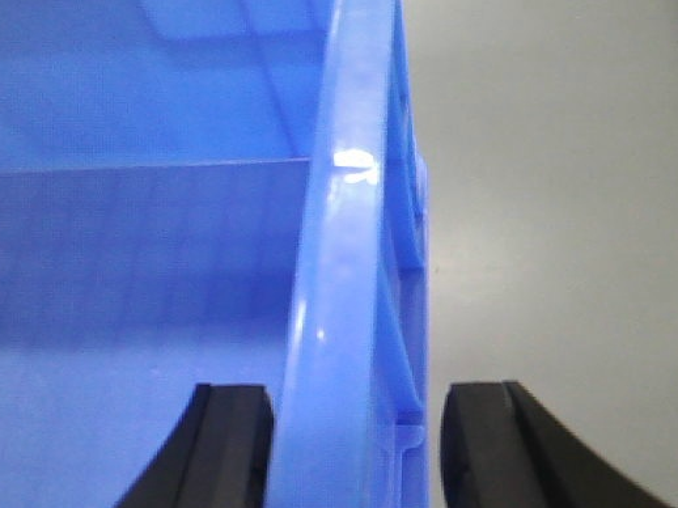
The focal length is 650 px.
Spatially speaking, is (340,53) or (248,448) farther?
(340,53)

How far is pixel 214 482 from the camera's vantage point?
0.297 feet

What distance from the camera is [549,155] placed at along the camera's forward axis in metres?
1.451

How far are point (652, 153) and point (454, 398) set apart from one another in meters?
1.497

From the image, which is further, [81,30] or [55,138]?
[55,138]

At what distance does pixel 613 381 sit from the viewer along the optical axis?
3.721 feet

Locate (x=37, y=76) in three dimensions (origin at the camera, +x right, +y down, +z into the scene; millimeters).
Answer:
(-135, -79, 297)

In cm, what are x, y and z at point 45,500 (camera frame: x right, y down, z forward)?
(-12.5, 10.5, 28.4)

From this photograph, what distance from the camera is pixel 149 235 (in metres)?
0.338

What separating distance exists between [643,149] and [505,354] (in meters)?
0.578

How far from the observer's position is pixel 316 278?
99 mm

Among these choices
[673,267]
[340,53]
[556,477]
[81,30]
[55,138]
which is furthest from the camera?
[673,267]

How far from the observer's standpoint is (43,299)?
0.335 metres

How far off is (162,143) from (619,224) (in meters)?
1.218

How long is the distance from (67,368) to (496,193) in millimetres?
1229

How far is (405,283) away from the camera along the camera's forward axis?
1.045 feet

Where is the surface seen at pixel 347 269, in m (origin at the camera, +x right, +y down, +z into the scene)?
(0.001, 0.002, 0.100)

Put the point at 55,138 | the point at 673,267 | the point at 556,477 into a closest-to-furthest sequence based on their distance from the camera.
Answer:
the point at 556,477
the point at 55,138
the point at 673,267

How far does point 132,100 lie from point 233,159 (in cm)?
5.9

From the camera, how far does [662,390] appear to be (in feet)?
3.775

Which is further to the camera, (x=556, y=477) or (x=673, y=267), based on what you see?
(x=673, y=267)

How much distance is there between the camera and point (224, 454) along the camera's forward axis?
0.097 meters

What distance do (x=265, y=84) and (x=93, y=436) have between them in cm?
17.3
